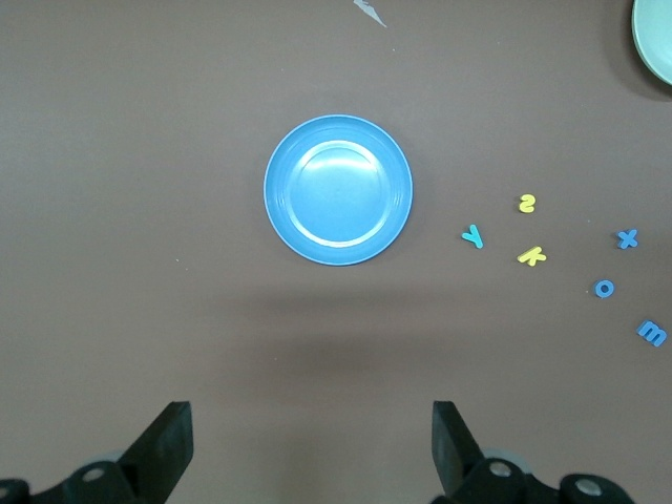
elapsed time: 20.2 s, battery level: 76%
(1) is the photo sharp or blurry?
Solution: mostly sharp and clear
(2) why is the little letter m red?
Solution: it's not red, it's blue
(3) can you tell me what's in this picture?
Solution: a round plate and some small colorful letter and number shapes sit on a plain gray-brown surface, with part of another dish in the top right corner and dark gripper fingers at the bottom.
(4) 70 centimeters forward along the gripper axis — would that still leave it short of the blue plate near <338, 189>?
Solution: no
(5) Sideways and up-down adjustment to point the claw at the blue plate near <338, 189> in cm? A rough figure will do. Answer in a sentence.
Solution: For the TCP to aim directly at the blue plate near <338, 189>, the required in-plane correction is 1 centimeter right and 12 centimeters up.
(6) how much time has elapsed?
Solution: 20.2 seconds have elapsed.
